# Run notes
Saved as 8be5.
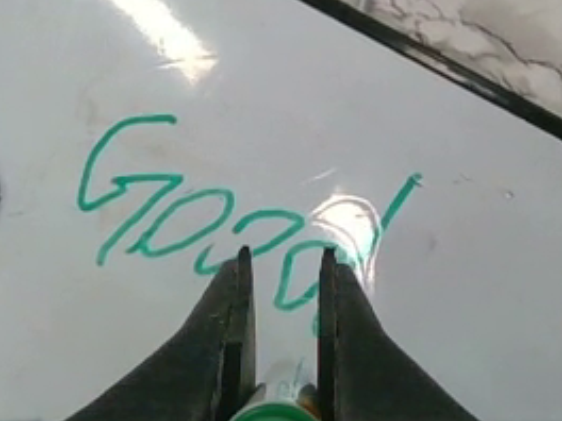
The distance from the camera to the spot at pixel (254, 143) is 10 in.
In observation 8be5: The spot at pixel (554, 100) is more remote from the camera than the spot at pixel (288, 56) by 4 in.
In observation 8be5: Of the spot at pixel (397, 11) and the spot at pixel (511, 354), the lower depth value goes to the spot at pixel (511, 354).
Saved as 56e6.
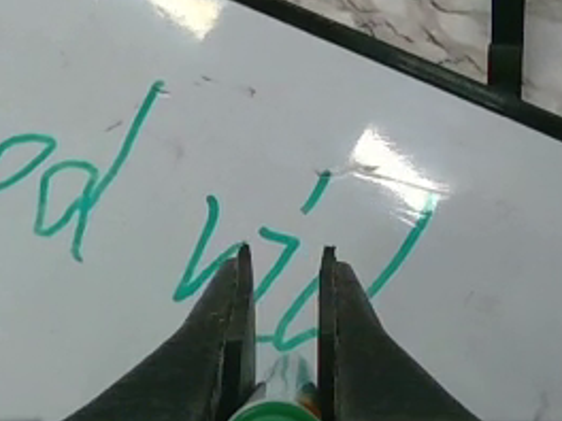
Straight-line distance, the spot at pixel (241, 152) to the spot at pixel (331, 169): 1 in.
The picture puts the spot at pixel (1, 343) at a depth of 10 in.
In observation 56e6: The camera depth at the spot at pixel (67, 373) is 10 in.
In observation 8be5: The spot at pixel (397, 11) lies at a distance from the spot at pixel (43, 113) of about 7 in.
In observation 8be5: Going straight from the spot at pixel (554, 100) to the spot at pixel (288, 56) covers 6 in.
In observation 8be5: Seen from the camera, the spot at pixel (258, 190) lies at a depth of 10 in.
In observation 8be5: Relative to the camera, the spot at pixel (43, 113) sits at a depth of 11 in.
